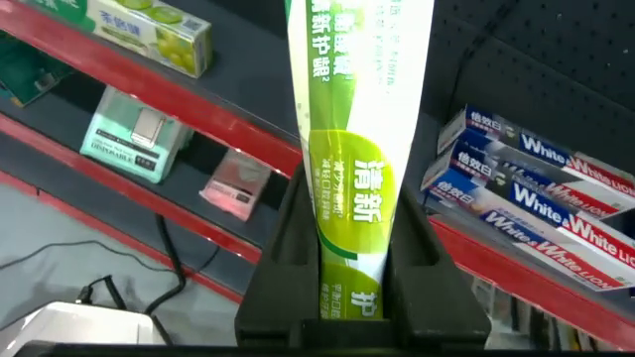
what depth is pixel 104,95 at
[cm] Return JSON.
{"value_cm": 69.7}
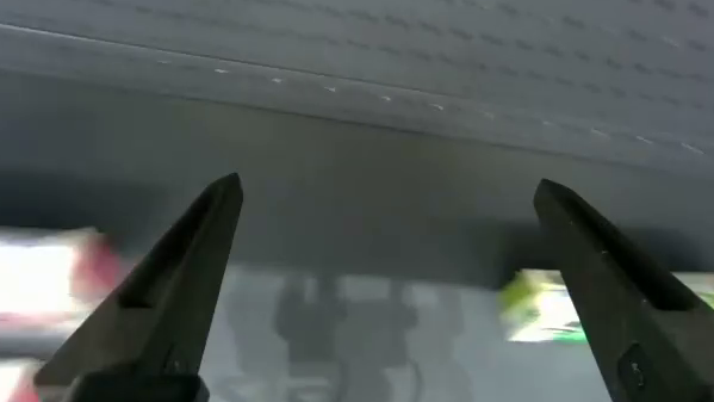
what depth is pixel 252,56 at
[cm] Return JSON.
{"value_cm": 34.6}
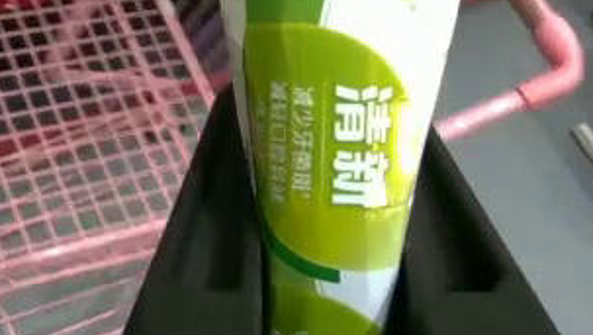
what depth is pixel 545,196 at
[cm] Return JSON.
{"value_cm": 177.8}
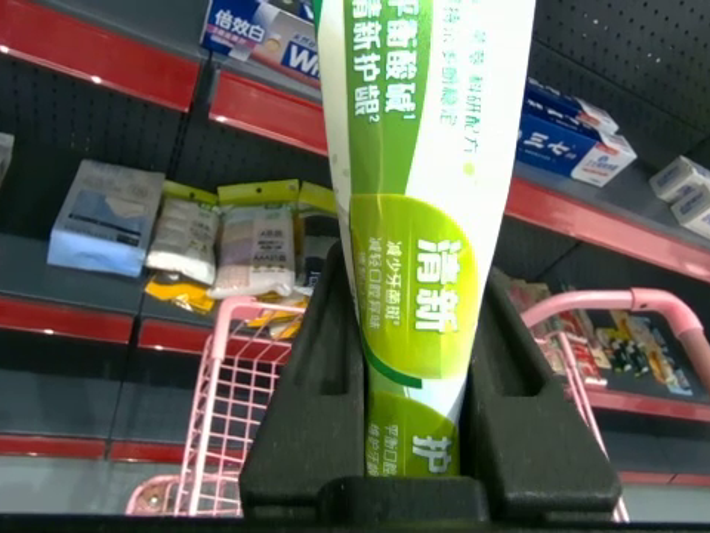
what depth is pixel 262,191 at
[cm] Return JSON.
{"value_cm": 84.4}
